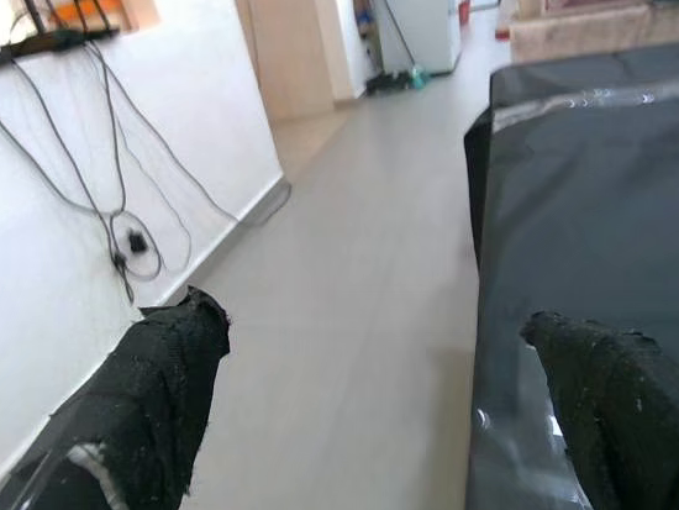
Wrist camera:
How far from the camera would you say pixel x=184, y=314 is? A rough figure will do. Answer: 3 in
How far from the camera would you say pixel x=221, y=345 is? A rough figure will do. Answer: 4 in
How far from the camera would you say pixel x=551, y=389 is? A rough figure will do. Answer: 4 in
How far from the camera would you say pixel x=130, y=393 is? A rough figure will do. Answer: 3 in
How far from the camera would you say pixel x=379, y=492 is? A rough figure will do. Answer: 36 in
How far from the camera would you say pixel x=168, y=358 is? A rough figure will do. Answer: 3 in
